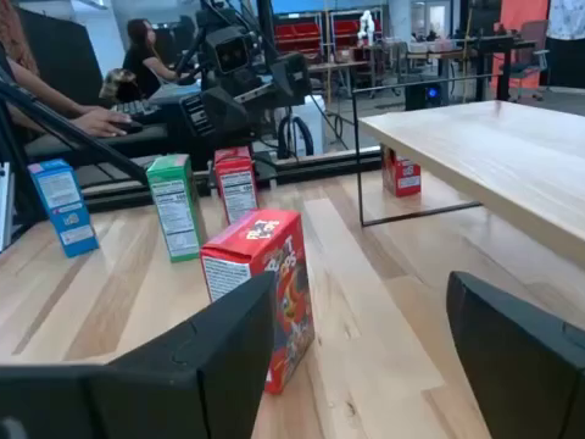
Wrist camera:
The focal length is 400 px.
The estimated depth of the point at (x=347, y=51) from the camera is 4447 millimeters.
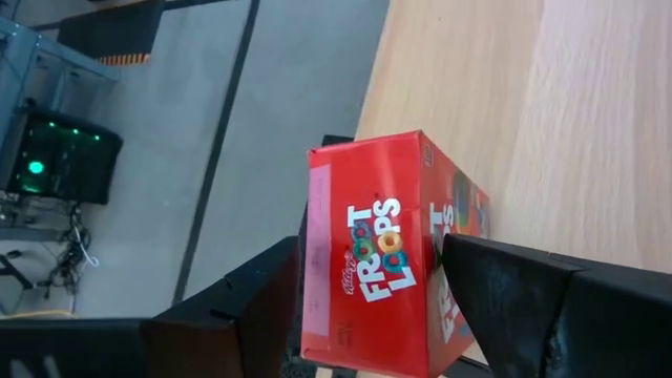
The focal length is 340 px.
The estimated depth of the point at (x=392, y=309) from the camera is 100 millimeters.
